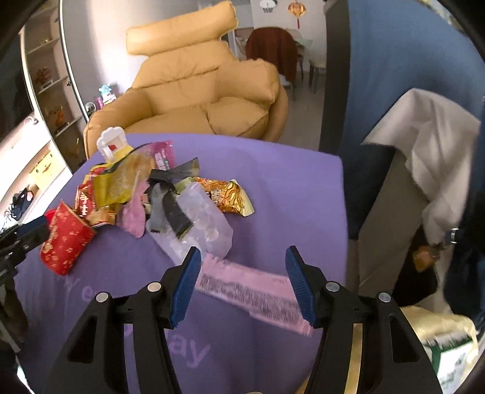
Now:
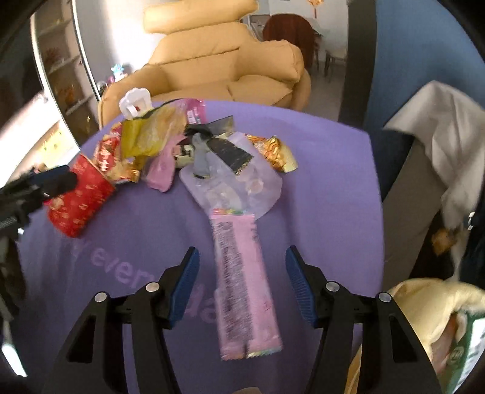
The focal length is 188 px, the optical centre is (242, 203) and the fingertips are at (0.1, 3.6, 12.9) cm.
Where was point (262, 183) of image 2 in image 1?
[218, 232]
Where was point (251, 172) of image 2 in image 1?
[208, 222]
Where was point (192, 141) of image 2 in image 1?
[152, 194]
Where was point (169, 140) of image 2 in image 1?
[138, 186]
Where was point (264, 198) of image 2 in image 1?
[219, 246]
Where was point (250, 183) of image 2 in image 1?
[207, 232]
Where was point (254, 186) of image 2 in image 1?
[211, 234]
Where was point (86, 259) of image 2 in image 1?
[77, 295]
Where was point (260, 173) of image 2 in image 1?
[216, 222]
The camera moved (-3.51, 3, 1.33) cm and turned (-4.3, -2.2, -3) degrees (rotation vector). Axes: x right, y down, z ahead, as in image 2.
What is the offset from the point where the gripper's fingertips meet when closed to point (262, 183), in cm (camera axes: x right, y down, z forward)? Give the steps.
Same point in image 1: (218, 232)
Lens distortion: small
Without the rotation = (218, 232) rotated by (4.3, 2.2, 3) degrees = (224, 217)
Disparity in x = 224 - 262 = -38 px
Pixels from centre = 224 - 242 = -18 px
Depth = (focal length · move right - pixels from centre · move ahead) / disparity = (188 · (-3.51) - (-18) · 1.33) / (-38) = (-659.88 - (-23.94)) / (-38) = -635.94 / (-38) = 16.7 cm
Right of the camera = (x - centre x) · depth / focal length = (262 - 242) · 16.7 / 188 = 1.8 cm
Down from the camera = (y - centre y) · depth / focal length = (183 - 203) · 16.7 / 188 = -1.8 cm
From the fingertips = (right, down, depth) - fingertips = (1.8, -1.8, 16.7) - (0.1, 3.6, 12.9) = (1.7, -5.4, 3.8) cm
Between the fingers? no
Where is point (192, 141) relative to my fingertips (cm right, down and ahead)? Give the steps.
Same point in image 1: (152, 194)
Lens distortion: small
Without the rotation = (152, 194) rotated by (4.3, 2.2, 3) degrees = (161, 176)
Disparity in y = 176 - 141 = 35 px
Pixels from centre = 176 - 203 = -27 px
Depth = (focal length · move down - pixels from centre · move ahead) / disparity = (188 · 3 - (-27) · 1.33) / 35 = (564 - (-35.91)) / 35 = 599.91 / 35 = 17.1 cm
Right of the camera ≈ -4.8 cm
Down from the camera ≈ -6.0 cm
From the fingertips = (right, down, depth) - fingertips = (-4.8, -6.0, 17.1) - (0.1, 3.6, 12.9) = (-4.9, -9.6, 4.2) cm
Between the fingers? no
